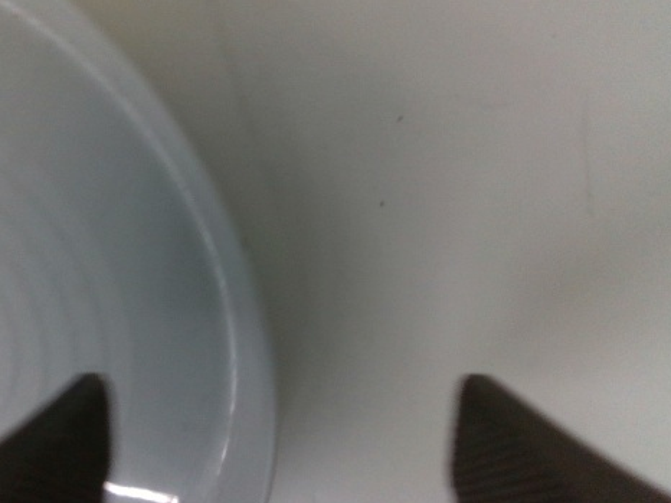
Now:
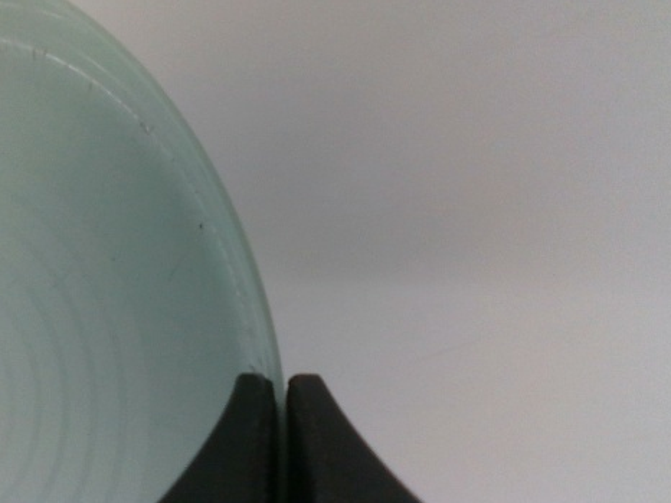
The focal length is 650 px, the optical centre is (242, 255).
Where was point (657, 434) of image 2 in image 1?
out of view
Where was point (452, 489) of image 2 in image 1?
out of view
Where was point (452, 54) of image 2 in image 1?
out of view
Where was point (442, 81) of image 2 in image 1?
out of view
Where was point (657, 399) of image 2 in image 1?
out of view
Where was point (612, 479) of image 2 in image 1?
out of view
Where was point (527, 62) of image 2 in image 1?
out of view
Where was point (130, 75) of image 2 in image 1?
out of view
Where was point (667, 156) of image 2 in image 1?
out of view
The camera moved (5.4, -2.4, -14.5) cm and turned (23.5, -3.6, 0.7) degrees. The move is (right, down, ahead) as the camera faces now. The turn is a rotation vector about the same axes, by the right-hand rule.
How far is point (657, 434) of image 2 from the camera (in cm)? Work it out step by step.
Same point in image 1: out of view, so can't triangulate
Estimated depth ≈ 22.1 cm
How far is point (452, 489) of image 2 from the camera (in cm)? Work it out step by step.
Same point in image 1: out of view, so can't triangulate
Estimated depth ≈ 23.8 cm
